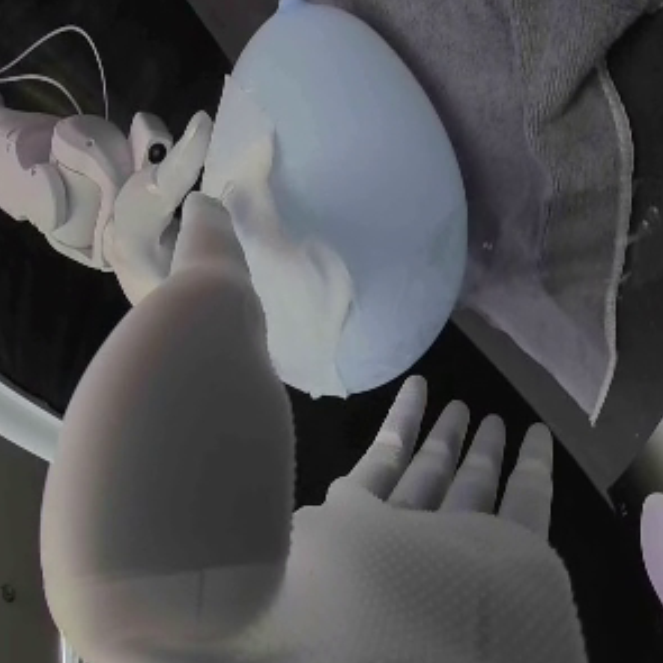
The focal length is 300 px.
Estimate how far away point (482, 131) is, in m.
0.134
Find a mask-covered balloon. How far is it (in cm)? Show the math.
Position in the image: (344, 223)
Endpoints: (268, 22), (409, 368)
Size in pixels = √((409 - 268)² + (368 - 22)²) = 374 px
Real size ≈ 16.0 cm
Depth = focal length · real size / size in pixels = 300 · 16.0 / 374 = 12.8 cm
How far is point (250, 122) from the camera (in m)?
0.120
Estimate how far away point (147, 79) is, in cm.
78.6
